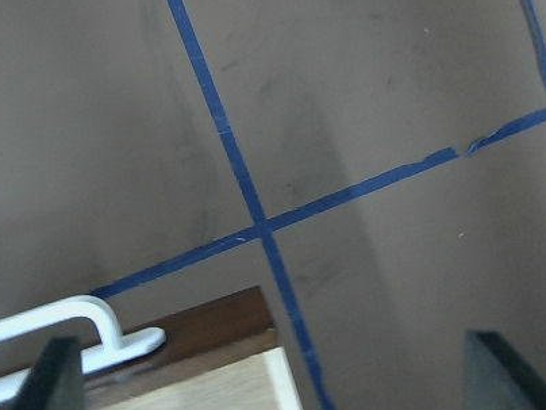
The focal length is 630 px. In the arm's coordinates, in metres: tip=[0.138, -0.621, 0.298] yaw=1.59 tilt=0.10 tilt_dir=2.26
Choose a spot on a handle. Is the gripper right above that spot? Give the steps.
Handle: at (118, 347)
Spot straight below the gripper: (209, 184)
Offset right in the image ≈ -0.054 m
Offset up in the image ≈ -0.058 m
Image right, in the arm's axes = (cos(yaw), sin(yaw)) = (cos(1.59), sin(1.59)) = (-0.019, 1.000)
Image up, in the arm's axes = (-sin(yaw), cos(yaw)) = (-1.000, -0.019)
Move = offset right * image right + offset up * image up = -0.054 * (-0.019, 1.000) + (-0.058) * (-1.000, -0.019) = (0.059, -0.053) m
Goal = tip + move = (0.138, -0.621) + (0.059, -0.053) = (0.197, -0.674) m
Distance to move = sqrt(0.059^2 + (-0.053)^2) = 0.079 m
Lined up (within 0.02 m)? 0.079 >= 0.02, so no
